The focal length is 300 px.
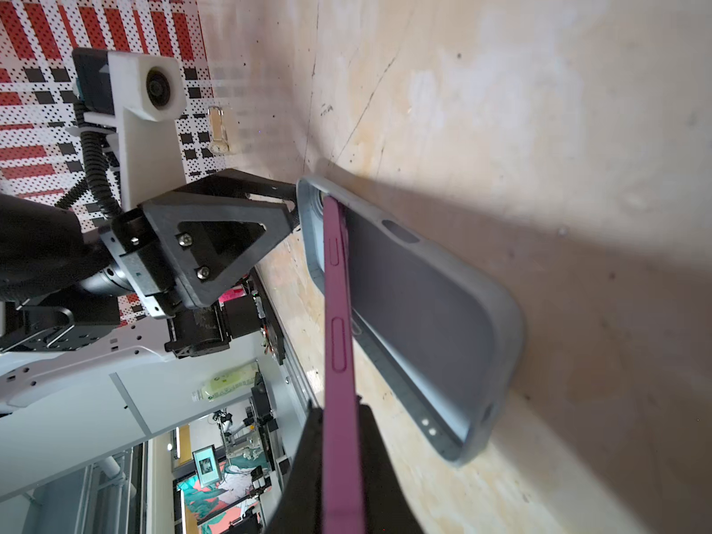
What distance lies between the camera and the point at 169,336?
41.0 centimetres

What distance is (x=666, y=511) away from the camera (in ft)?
0.213

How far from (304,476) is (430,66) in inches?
4.19

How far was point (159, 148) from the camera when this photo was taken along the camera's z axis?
7.35 inches

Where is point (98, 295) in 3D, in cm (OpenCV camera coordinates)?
(-21.4, 2.2, 23.6)

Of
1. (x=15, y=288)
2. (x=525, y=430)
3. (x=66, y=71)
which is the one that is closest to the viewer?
(x=525, y=430)

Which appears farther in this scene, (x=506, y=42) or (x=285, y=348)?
(x=285, y=348)

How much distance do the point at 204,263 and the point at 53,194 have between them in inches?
24.53

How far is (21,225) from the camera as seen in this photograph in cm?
16.6

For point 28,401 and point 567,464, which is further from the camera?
point 28,401

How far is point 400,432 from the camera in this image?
169mm

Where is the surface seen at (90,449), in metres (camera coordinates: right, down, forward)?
(-0.825, 0.529, 0.892)

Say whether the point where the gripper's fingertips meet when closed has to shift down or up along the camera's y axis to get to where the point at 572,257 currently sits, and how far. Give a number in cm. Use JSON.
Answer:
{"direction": "up", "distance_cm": 5.0}

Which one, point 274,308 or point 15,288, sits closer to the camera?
point 15,288

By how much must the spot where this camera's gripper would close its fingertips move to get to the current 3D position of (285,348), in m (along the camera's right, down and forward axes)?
(-0.102, 0.066, 0.353)

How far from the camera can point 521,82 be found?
0.220 feet

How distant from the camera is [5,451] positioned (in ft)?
2.485

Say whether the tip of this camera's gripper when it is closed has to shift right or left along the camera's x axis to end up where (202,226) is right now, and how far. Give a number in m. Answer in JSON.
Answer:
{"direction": "left", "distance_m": 0.089}

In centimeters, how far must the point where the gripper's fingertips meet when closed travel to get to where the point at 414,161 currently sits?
8.7

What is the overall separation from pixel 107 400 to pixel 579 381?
1.156 metres

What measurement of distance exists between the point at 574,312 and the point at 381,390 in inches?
5.04

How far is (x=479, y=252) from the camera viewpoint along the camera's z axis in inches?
3.52

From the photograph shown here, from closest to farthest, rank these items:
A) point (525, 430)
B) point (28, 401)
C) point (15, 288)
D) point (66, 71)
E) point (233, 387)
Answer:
1. point (525, 430)
2. point (15, 288)
3. point (28, 401)
4. point (66, 71)
5. point (233, 387)

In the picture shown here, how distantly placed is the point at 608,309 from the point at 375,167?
0.090 m

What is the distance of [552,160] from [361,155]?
84 mm

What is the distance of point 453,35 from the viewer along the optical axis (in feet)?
0.260

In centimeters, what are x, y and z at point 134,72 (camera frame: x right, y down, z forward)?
(-11.8, -9.7, 15.1)
